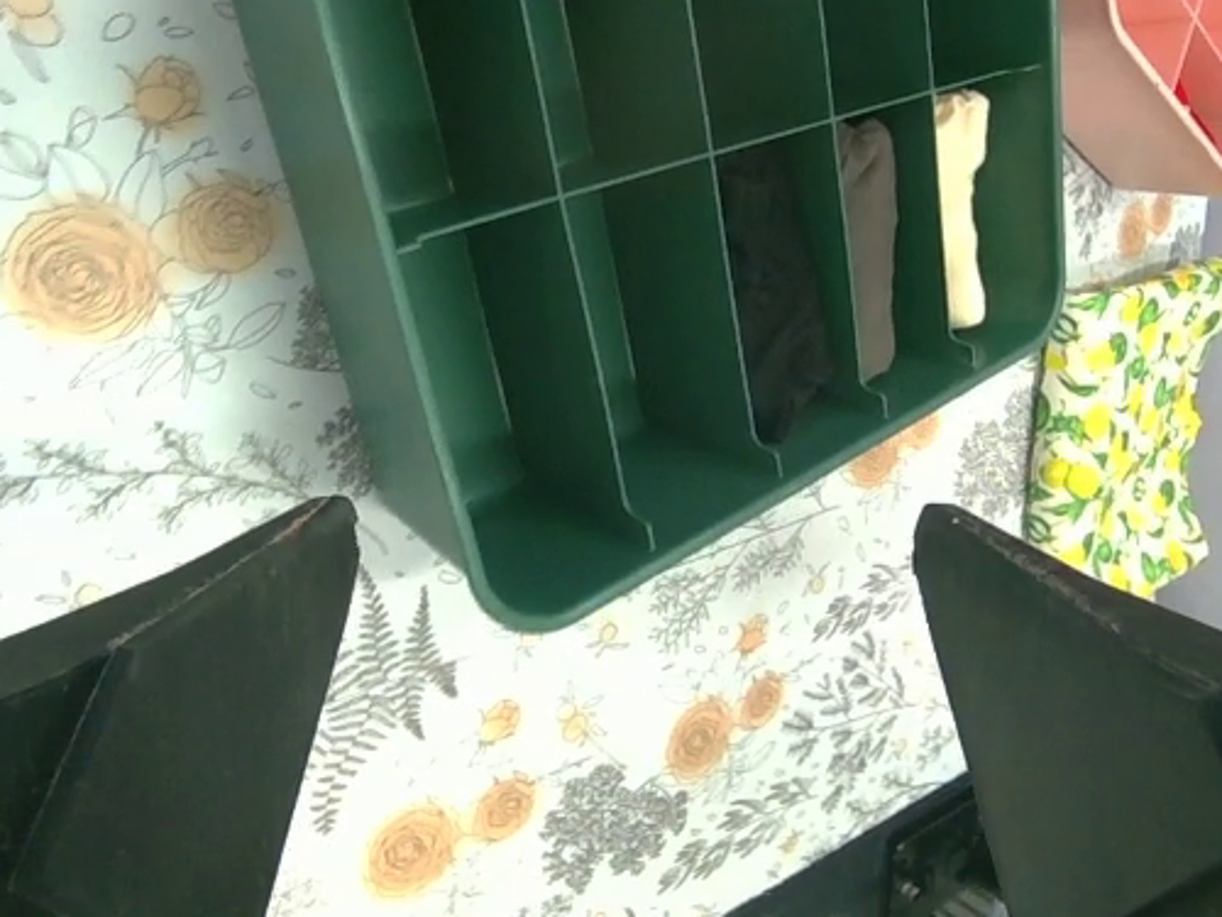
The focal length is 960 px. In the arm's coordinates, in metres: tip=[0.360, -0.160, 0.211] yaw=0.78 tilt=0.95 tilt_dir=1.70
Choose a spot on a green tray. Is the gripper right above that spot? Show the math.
Green tray: at (519, 20)
Going straight down, the gripper lands at: (238, 383)
Gap right in the image ~ 0.057 m
Gap up in the image ~ 0.102 m
Image right, in the arm's axes = (cos(yaw), sin(yaw)) = (cos(0.78), sin(0.78)) = (0.711, 0.703)
Image up, in the arm's axes = (-sin(yaw), cos(yaw)) = (-0.703, 0.711)
Move = gap right * image right + gap up * image up = 0.057 * (0.711, 0.703) + 0.102 * (-0.703, 0.711) = (-0.031, 0.113) m
New position = tip + move = (0.360, -0.160) + (-0.031, 0.113) = (0.329, -0.047) m
Distance to move = sqrt((-0.031)**2 + 0.113**2) = 0.117 m
Lined up (within 0.02 m)? 0.117 >= 0.02, so no
